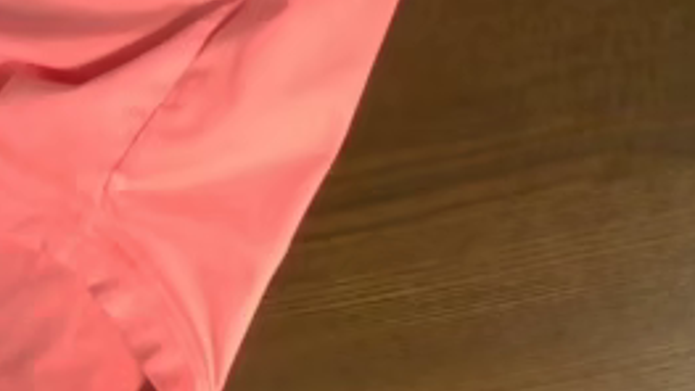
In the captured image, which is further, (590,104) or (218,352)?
(218,352)

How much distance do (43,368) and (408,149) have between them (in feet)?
0.54

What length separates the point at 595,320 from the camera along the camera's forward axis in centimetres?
31.9

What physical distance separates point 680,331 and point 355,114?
0.15 m

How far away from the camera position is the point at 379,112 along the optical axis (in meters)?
0.33

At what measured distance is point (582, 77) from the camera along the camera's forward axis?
0.32 m

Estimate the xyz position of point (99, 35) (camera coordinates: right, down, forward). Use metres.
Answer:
(-0.087, -0.057, 0.332)

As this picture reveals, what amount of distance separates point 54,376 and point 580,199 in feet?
0.70

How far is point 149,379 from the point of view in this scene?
1.124 feet

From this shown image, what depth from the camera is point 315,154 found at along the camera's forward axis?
0.33m

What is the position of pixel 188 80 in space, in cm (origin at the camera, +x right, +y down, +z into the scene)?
(-5.5, -4.1, 32.3)

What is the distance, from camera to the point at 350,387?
33.6 cm

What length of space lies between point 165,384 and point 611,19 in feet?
0.72

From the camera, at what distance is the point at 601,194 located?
1.037ft

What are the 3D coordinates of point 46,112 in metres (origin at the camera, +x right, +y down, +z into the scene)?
(-0.104, -0.029, 0.326)

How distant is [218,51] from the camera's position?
1.057 ft

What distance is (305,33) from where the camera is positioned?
0.32 m

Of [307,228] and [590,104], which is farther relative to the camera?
[307,228]

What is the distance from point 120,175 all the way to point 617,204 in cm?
18.4
